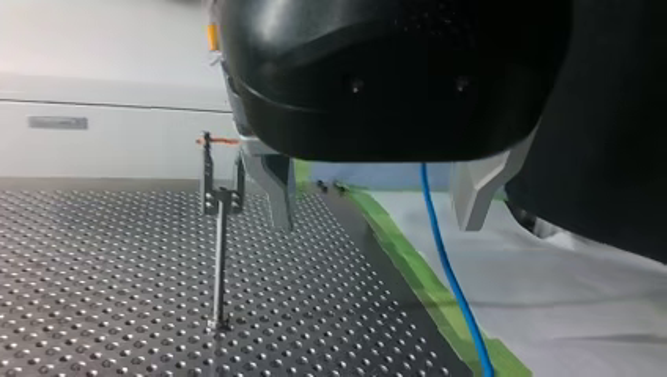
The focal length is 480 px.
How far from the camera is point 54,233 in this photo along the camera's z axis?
1.753ft

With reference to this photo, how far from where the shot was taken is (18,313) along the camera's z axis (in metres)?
0.392

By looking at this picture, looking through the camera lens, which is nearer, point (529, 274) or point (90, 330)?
point (90, 330)

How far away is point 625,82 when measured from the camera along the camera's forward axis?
0.667m

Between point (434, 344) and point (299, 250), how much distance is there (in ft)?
0.676

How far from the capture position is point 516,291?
549 mm

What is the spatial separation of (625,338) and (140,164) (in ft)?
3.412

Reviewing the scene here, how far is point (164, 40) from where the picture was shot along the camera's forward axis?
1232 millimetres

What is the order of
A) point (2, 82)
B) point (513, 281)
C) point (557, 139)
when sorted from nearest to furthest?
1. point (513, 281)
2. point (557, 139)
3. point (2, 82)

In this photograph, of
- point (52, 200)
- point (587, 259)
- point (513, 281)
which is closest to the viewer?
point (513, 281)

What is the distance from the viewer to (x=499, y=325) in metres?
0.463

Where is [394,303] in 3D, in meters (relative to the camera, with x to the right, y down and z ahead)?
(0.055, 0.100, 0.476)

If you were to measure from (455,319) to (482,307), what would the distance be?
0.172 feet

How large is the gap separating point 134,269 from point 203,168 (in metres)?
0.186

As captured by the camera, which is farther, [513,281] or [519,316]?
[513,281]

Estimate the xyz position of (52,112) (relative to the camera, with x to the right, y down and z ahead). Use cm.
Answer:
(-63.6, -20.3, 106.6)

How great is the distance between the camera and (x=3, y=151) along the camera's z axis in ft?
3.483

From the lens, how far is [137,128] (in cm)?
112.5

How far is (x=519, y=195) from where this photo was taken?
82.5 centimetres

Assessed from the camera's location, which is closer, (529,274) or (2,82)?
(529,274)

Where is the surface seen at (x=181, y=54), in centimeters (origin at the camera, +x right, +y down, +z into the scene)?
(-41.1, -39.0, 125.3)

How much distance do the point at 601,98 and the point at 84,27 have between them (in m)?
1.139

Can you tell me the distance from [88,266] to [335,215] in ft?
1.055
